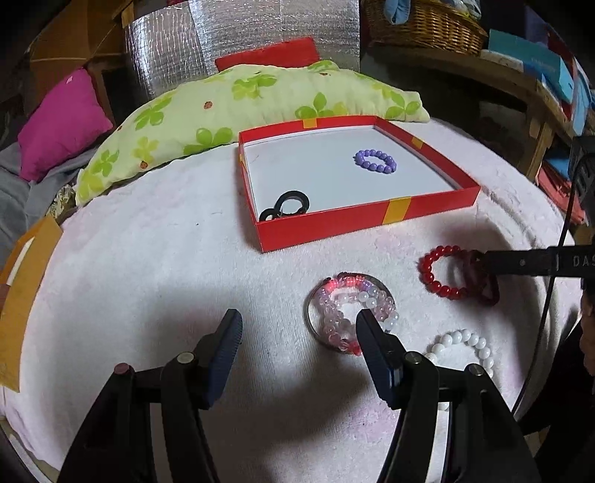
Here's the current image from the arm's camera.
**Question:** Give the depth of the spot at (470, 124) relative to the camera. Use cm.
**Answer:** Maybe 60.9 cm.

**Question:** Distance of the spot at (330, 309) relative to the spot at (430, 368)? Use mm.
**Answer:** It comes to 93 mm.

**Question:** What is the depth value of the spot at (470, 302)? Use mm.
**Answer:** Around 145 mm.

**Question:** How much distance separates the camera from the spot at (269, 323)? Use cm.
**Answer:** The camera is 15.5 cm from the spot at (269, 323).

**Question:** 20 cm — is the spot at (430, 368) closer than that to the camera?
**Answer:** Yes

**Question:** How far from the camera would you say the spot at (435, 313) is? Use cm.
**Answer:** 14.5 cm from the camera.

